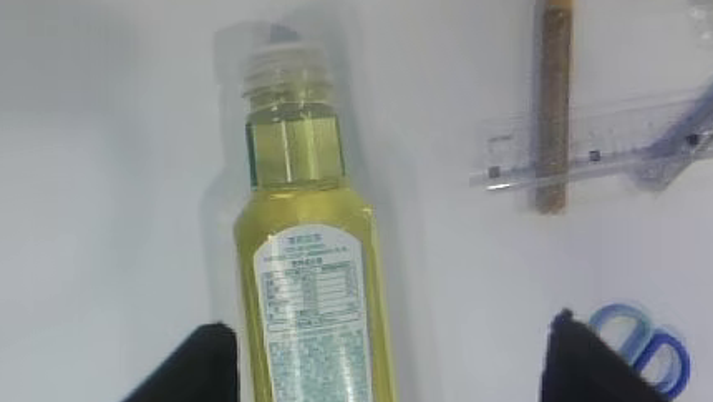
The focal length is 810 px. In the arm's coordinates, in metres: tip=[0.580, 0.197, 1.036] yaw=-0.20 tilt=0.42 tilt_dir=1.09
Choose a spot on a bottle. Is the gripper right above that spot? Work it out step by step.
Bottle: pixel (319, 326)
Going straight down, the gripper lands at: (323, 261)
Offset right in the picture ~ -0.002 m
Offset up in the picture ~ -0.026 m
Picture right, in the arm's axes = (cos(yaw), sin(yaw)) = (cos(-0.20), sin(-0.20)) = (0.980, -0.199)
Picture up, in the arm's axes = (-sin(yaw), cos(yaw)) = (0.199, 0.980)
Move = offset right * picture right + offset up * picture up = -0.002 * (0.980, -0.199) + (-0.026) * (0.199, 0.980) = (-0.007, -0.025) m
New position = tip + move = (0.580, 0.197) + (-0.007, -0.025) = (0.573, 0.172) m
Distance to move = sqrt((-0.007)**2 + (-0.025)**2) = 0.026 m
Lined up (within 0.02 m)? 0.026 >= 0.02, so no
